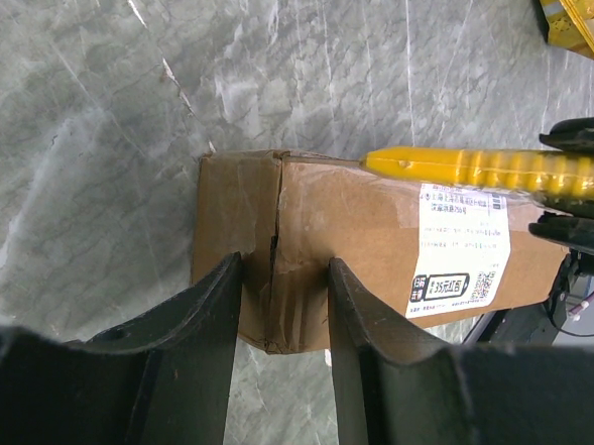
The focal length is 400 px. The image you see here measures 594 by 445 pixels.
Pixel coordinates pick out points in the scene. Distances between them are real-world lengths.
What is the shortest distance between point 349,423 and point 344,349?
0.59 inches

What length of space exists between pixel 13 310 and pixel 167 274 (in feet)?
0.197

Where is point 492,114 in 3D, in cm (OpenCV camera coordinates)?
(17.2, -9.5, 34.2)

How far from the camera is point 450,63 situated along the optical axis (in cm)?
29.6

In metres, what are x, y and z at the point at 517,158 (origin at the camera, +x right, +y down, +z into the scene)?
(0.046, -0.013, 0.080)

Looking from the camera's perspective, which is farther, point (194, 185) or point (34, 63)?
point (194, 185)

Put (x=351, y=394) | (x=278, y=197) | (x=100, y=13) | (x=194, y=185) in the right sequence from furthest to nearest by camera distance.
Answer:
(x=194, y=185) > (x=100, y=13) > (x=278, y=197) > (x=351, y=394)

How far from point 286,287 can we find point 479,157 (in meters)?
0.078

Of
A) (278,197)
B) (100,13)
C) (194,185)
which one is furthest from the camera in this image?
(194,185)

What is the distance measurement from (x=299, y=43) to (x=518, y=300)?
201 mm

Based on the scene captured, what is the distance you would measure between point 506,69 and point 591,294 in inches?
15.35

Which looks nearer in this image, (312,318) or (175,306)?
(175,306)

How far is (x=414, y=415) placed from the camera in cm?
4.6

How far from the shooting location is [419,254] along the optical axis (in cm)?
17.4

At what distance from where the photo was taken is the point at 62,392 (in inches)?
1.70

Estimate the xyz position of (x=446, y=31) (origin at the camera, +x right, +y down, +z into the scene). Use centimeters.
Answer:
(11.1, -14.2, 28.9)

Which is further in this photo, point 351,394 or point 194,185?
point 194,185

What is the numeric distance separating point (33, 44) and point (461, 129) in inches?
11.31

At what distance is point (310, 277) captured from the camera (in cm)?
14.3

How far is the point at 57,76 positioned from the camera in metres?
0.150

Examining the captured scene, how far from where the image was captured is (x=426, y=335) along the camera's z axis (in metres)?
0.078

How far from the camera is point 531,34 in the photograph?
367 mm

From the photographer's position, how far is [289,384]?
0.793 ft
